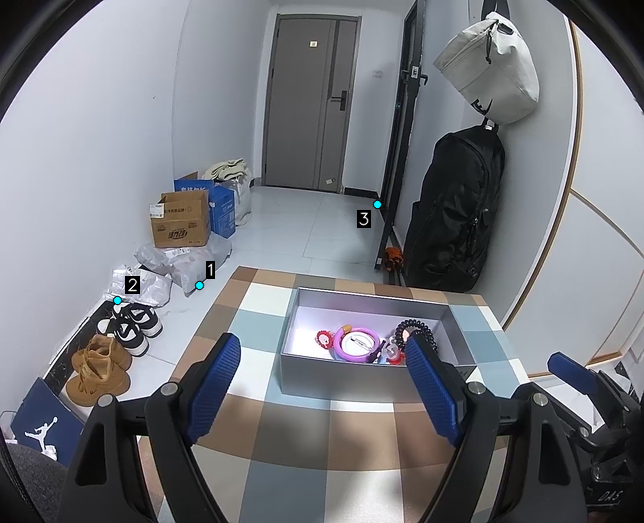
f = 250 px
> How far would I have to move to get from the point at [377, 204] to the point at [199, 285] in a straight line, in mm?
1841
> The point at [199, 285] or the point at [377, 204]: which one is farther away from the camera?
point at [377, 204]
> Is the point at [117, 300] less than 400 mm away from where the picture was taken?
No.
